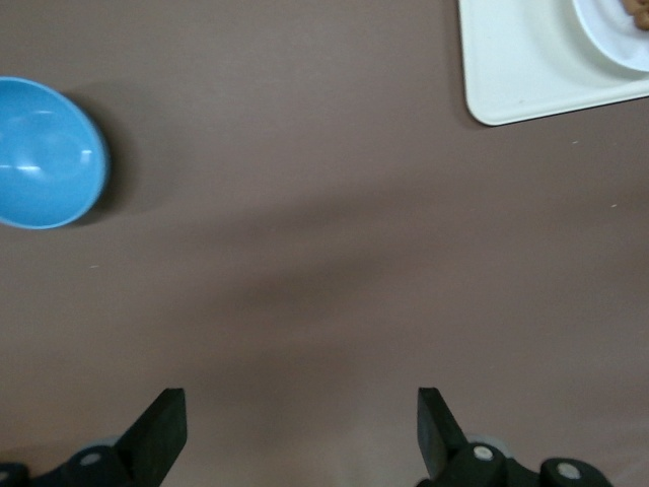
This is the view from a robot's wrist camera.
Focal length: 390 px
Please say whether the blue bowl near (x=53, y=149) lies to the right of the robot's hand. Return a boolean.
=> false
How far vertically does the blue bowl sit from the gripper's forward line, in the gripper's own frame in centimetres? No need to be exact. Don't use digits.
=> up: fourteen centimetres
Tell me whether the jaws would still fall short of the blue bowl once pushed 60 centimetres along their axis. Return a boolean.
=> false
